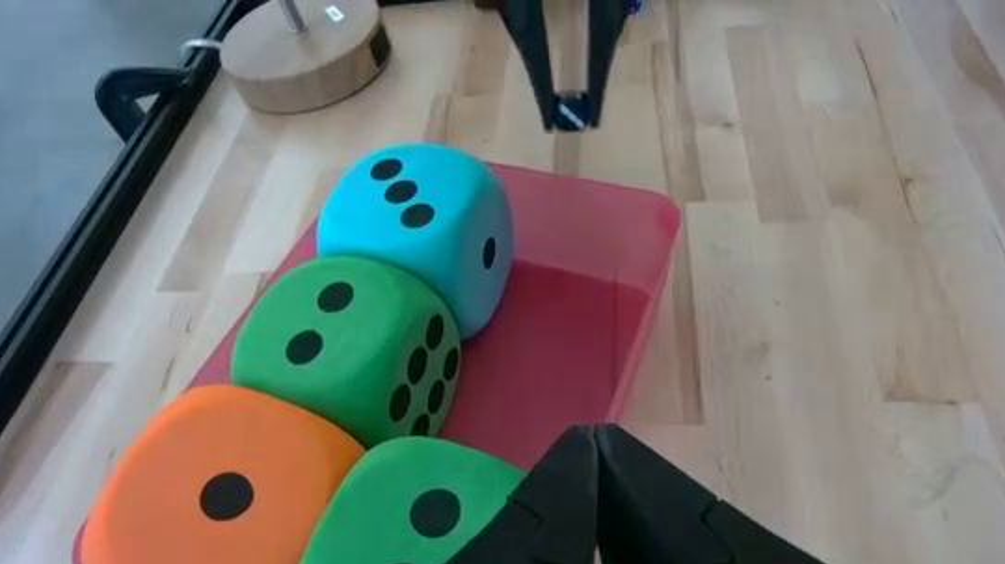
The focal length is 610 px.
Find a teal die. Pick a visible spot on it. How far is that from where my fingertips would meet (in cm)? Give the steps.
Where the fingertips would meet: pixel (595, 445), depth ≈ 11.0 cm
Teal die: pixel (415, 214), depth ≈ 29.0 cm
Ahead = object depth − fingertip depth = 29.0 − 11.0 = 18.0 cm
Right of the fingertips ≈ -6.9 cm
Down from the fingertips ≈ -7.9 cm
Total distance = √(ahead² + right² + down²) = √(18.0² + (-6.9)² + (-7.9)²) = 20.8 cm
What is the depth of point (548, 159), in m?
0.424
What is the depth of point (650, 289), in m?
0.350
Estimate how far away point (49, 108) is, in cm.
227.7
